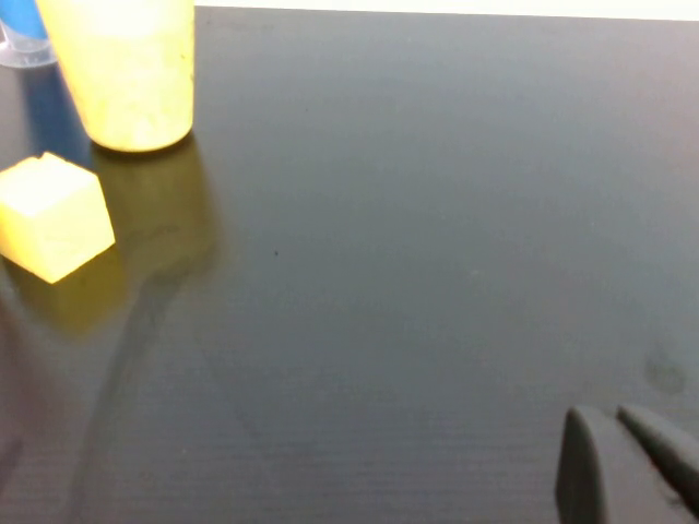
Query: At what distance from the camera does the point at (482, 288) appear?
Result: 288 millimetres from the camera.
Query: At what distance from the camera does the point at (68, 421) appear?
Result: 229 millimetres from the camera.
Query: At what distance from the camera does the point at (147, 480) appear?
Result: 212 millimetres from the camera.
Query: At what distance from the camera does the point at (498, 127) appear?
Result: 404 millimetres from the camera.
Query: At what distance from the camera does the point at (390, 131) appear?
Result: 395 millimetres from the camera.
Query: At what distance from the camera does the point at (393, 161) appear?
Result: 369 millimetres from the camera.
